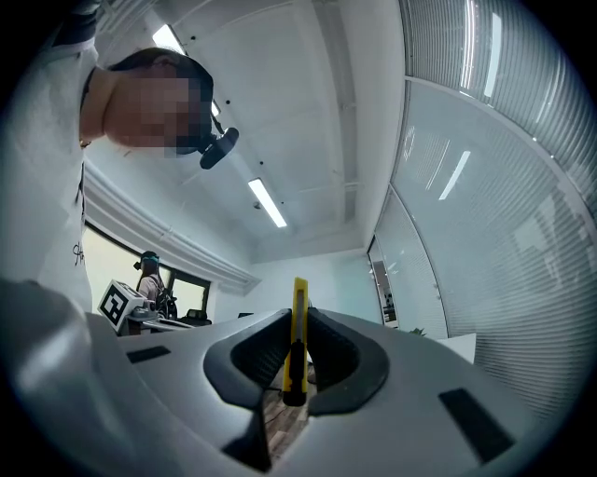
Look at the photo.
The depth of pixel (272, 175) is 2.5 metres.
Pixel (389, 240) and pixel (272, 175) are 2.3 metres apart.
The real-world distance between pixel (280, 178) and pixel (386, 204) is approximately 1.9 metres.
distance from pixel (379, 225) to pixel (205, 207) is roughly 3.3 metres
